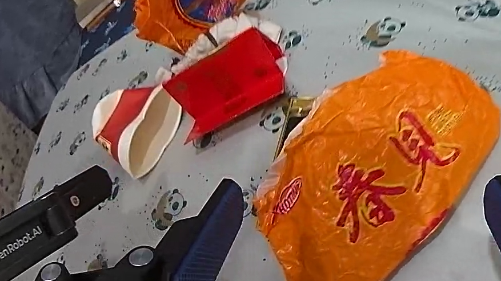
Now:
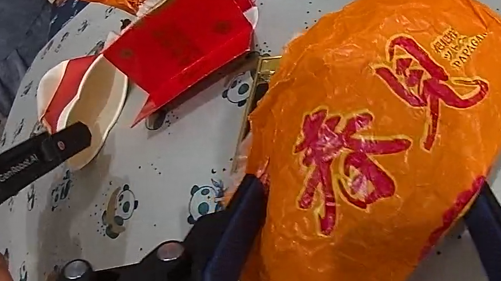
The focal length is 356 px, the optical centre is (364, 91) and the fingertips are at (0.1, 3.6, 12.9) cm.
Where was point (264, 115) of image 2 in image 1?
[297, 148]
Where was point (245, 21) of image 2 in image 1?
[277, 68]
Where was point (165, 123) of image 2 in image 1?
[211, 143]
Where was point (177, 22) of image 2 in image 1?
[224, 67]
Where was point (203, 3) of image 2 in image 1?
[246, 54]
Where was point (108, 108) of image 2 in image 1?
[164, 130]
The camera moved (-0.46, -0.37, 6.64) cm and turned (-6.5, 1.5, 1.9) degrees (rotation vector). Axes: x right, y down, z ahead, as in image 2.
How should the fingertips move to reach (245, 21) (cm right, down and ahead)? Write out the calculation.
Same point in image 1: (277, 68)
Lens distortion: too large to triangulate
Estimated depth ≈ 20.3 cm
Right of the camera ≈ -7.1 cm
Down from the camera ≈ -4.3 cm
From the fingertips = (right, down, depth) − fingertips = (-7.1, -4.3, 20.3) − (0.1, 3.6, 12.9) = (-7.2, -7.9, 7.4) cm
Between the fingers? no
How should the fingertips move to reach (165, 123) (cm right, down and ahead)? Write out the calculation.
Same point in image 1: (211, 143)
Lens distortion: too large to triangulate
Estimated depth ≈ 19.0 cm
Right of the camera ≈ -12.0 cm
Down from the camera ≈ 2.0 cm
From the fingertips = (right, down, depth) − fingertips = (-12.0, 2.0, 19.0) − (0.1, 3.6, 12.9) = (-12.1, -1.6, 6.1) cm
Between the fingers? no
